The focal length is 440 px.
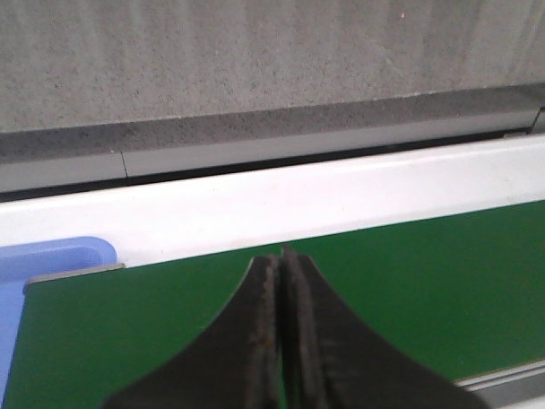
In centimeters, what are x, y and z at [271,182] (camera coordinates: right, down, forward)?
(-0.2, -2.8, 55.4)

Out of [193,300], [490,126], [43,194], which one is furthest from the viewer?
[490,126]

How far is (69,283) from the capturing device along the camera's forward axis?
0.361 metres

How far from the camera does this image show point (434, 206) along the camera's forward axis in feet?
1.703

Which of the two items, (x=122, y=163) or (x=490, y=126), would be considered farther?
(x=490, y=126)

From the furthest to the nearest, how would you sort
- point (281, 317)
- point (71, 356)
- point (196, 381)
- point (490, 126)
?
point (490, 126), point (71, 356), point (281, 317), point (196, 381)

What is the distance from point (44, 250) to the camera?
0.433m

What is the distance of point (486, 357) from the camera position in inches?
12.75

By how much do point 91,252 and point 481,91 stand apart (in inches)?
20.18

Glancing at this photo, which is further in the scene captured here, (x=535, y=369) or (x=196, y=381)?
(x=535, y=369)

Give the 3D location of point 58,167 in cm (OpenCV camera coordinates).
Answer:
(-24.6, -4.3, 51.2)

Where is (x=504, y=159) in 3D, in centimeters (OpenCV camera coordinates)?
(30.5, -6.0, 57.6)

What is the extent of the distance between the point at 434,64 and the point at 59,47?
0.464m

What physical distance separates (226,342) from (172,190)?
1.581 ft

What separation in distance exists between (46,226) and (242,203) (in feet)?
0.718

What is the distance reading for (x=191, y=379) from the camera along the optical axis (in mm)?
63

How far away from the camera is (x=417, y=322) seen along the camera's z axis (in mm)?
345

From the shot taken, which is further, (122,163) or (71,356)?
(122,163)

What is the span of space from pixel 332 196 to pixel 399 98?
0.503 ft

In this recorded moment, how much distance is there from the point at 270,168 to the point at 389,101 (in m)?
0.176

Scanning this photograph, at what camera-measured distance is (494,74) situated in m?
0.590

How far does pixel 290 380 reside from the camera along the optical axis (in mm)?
101

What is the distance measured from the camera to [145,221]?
19.90 inches
